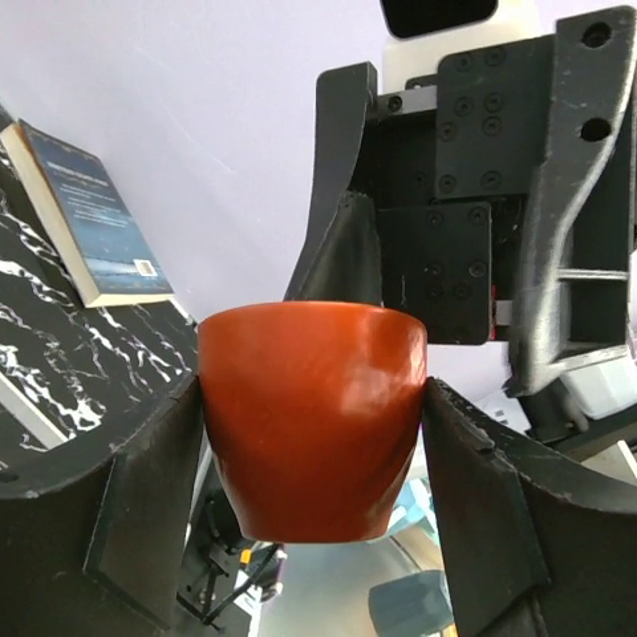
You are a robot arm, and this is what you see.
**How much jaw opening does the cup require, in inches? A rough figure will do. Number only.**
2

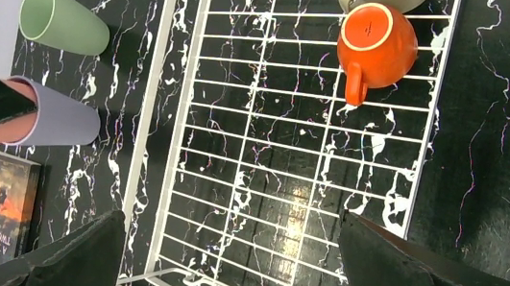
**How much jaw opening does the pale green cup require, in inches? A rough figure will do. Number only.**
3

